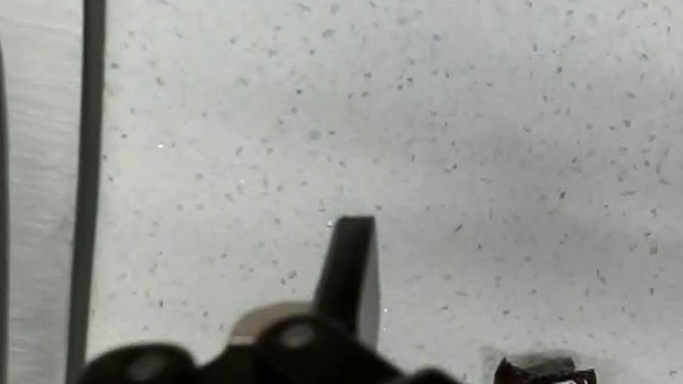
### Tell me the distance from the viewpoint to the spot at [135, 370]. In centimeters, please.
From the lens, the spot at [135, 370] is about 11.1 cm away.

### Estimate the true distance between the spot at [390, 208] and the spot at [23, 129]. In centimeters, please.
The distance of the spot at [390, 208] from the spot at [23, 129] is about 13.0 cm.

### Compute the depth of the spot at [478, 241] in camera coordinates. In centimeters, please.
From the lens, the spot at [478, 241] is about 31.3 cm away.

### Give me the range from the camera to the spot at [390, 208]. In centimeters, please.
The camera is separated from the spot at [390, 208] by 31.3 cm.

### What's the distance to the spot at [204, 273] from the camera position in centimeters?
From the lens, the spot at [204, 273] is about 32.8 cm away.

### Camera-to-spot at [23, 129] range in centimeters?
The image puts the spot at [23, 129] at a depth of 31.4 cm.

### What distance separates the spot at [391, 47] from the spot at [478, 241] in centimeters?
The actual distance between the spot at [391, 47] and the spot at [478, 241] is close to 7.9 cm.

